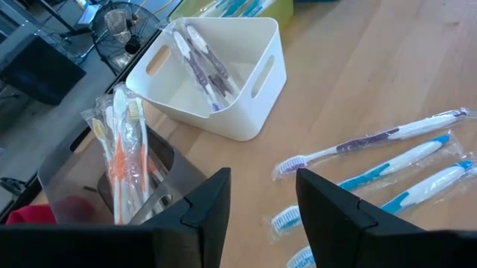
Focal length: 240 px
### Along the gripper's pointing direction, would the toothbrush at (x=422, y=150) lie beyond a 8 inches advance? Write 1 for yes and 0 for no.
0

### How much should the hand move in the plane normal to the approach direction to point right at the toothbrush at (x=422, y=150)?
Aligning the claw with the toothbrush at (x=422, y=150) in the gripper frame takes 6.4 inches to the right and 1.3 inches down.

